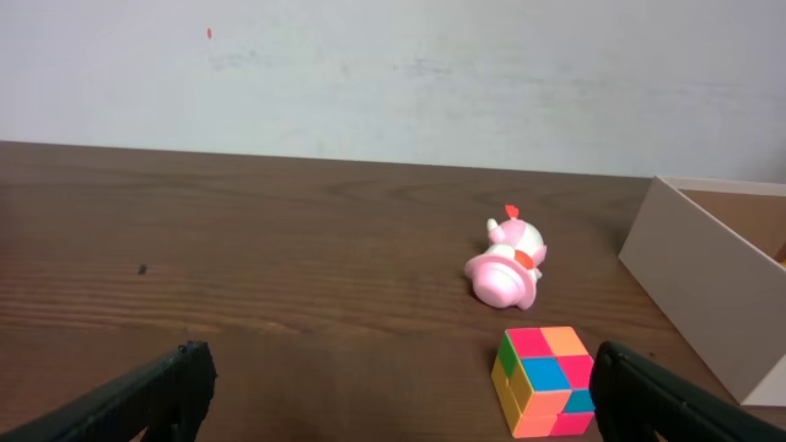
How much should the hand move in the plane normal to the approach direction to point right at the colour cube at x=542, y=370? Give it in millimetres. Right: 91 mm, down: 117 mm
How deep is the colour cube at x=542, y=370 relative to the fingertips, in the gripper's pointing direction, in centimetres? 10.9 cm
